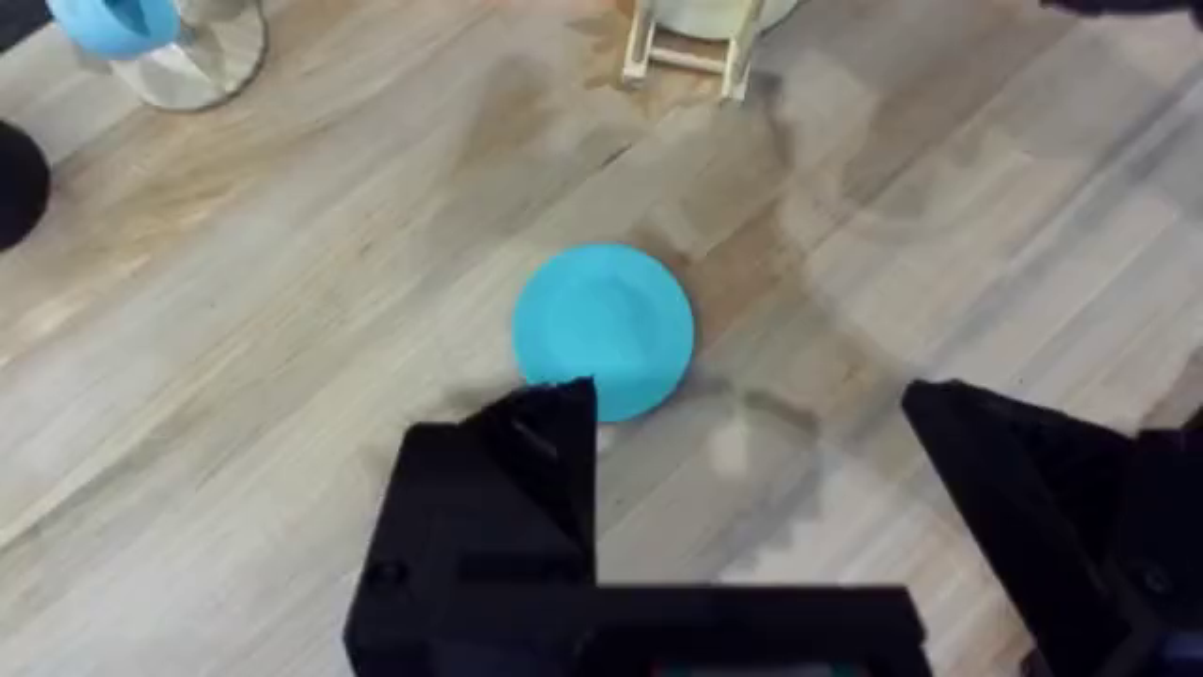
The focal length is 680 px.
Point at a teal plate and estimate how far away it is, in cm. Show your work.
Location: (604, 330)
Endpoints: (525, 285), (686, 370)
Span in pixels = √((686 − 525)² + (370 − 285)²) = 182 px
Real span ≈ 11.6 cm
Depth = focal length × real span / span in pixels = 680 × 11.6 / 182 = 43.3 cm
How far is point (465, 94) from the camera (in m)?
0.464
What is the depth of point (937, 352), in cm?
44.7
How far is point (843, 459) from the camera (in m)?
0.434
